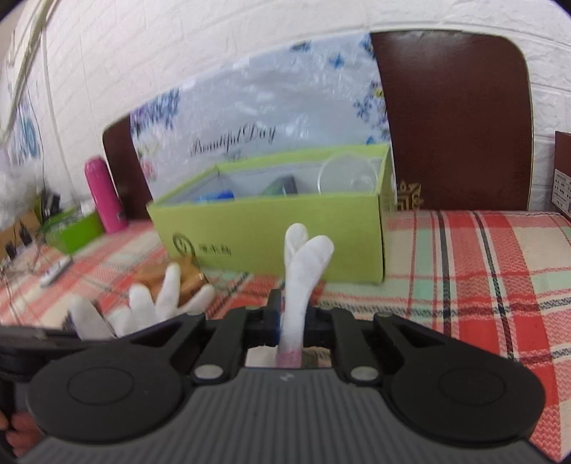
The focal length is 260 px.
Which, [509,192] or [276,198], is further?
[509,192]

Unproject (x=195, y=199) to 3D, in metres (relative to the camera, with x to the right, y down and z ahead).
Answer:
(-0.138, -0.048, 0.387)

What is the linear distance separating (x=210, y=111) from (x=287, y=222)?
0.896 feet

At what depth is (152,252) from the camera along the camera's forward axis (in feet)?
1.297

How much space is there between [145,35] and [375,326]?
61.3cm

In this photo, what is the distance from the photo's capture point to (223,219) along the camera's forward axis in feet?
0.851

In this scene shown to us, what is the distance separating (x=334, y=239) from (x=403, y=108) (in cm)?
20.4

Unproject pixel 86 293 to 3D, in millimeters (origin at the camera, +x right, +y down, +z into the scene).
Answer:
(-316, 99, 325)

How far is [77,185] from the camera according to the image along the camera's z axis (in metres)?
0.733

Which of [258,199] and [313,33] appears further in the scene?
[313,33]

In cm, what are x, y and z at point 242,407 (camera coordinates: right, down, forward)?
(-0.9, 3.6, 4.4)

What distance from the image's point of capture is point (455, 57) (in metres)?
0.224

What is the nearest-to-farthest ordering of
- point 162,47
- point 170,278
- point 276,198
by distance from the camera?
point 276,198 → point 170,278 → point 162,47

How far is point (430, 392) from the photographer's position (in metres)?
0.044

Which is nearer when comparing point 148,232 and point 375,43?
point 375,43

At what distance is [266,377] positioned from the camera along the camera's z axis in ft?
0.181

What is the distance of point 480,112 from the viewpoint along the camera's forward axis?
24.2 centimetres

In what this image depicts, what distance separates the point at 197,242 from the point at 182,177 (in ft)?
0.770

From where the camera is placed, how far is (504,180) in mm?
262

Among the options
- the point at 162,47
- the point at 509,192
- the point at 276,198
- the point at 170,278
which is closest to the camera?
the point at 276,198

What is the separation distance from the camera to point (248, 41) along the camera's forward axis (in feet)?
1.088

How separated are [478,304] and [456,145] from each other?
209mm

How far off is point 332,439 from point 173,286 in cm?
23.3
